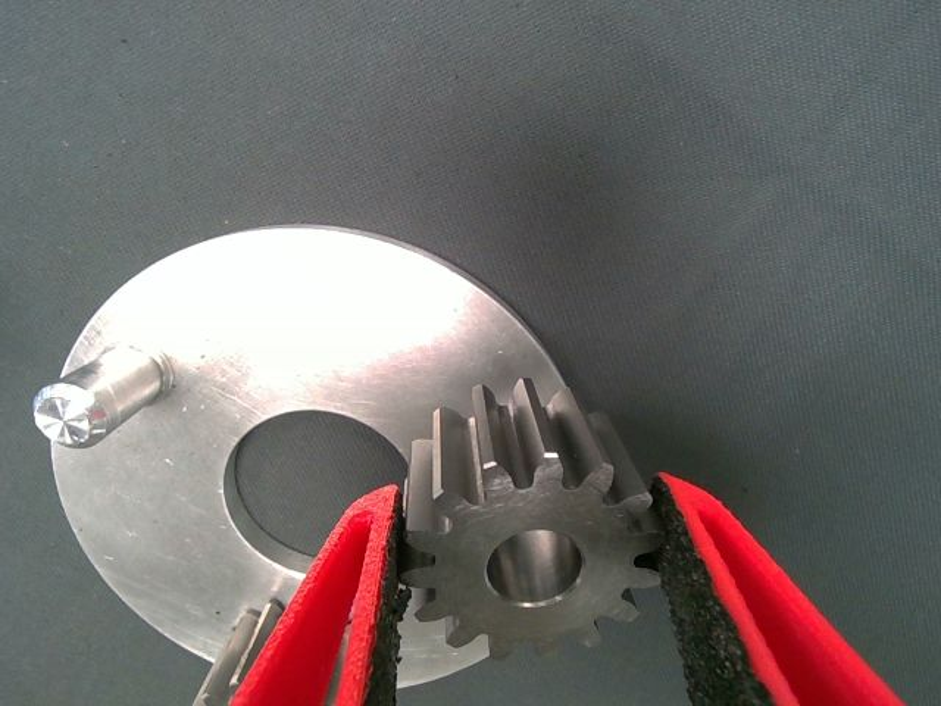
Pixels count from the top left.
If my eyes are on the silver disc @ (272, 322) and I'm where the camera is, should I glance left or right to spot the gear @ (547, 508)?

right

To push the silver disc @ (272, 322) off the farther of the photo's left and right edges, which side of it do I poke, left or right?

left

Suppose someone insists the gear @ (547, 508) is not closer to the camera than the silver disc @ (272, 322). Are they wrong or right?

wrong

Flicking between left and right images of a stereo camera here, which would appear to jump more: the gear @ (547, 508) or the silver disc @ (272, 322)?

the gear

